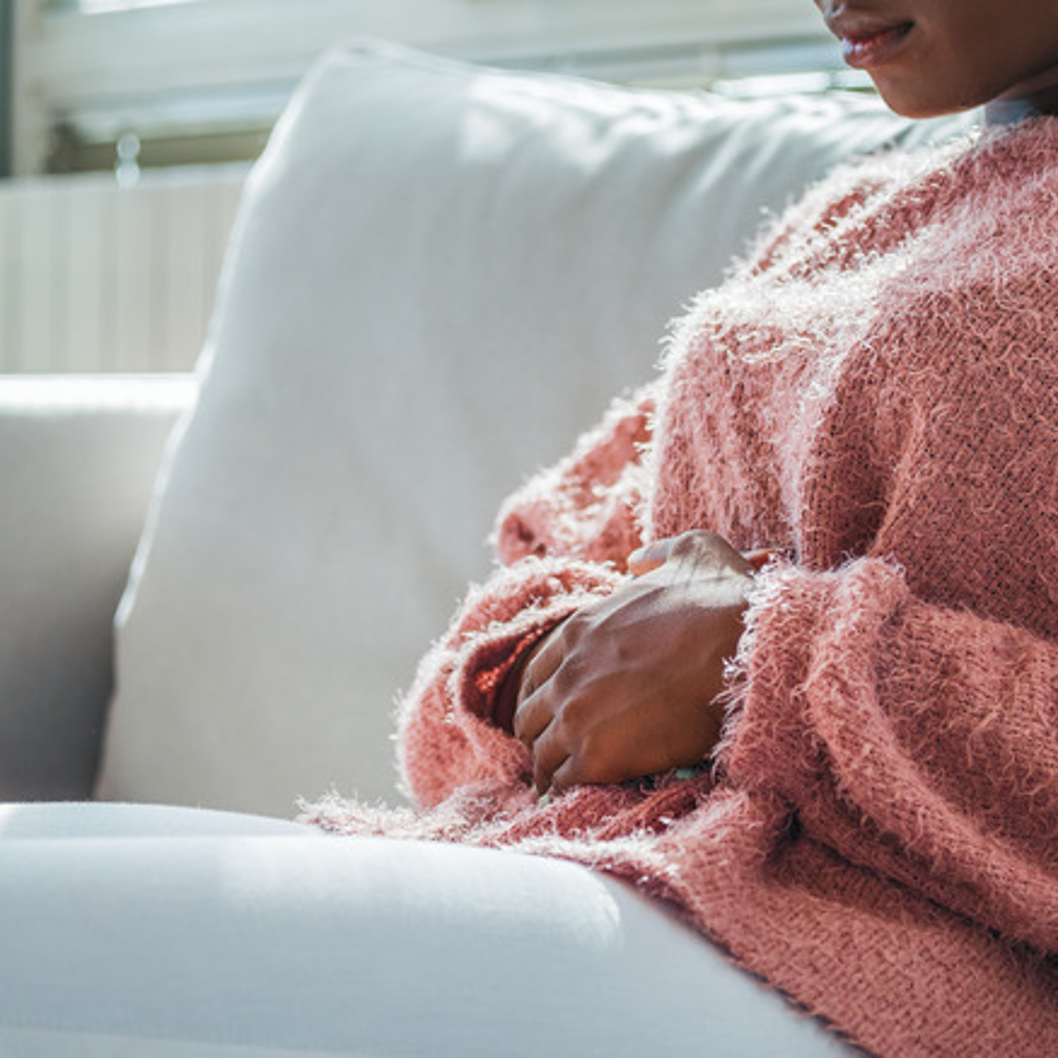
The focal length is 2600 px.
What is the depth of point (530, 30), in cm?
217.9
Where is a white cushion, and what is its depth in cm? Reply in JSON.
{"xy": [411, 387], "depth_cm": 142.5}
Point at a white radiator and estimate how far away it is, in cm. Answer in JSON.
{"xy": [73, 271], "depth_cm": 236.1}
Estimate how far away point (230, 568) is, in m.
1.425
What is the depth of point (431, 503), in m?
1.411
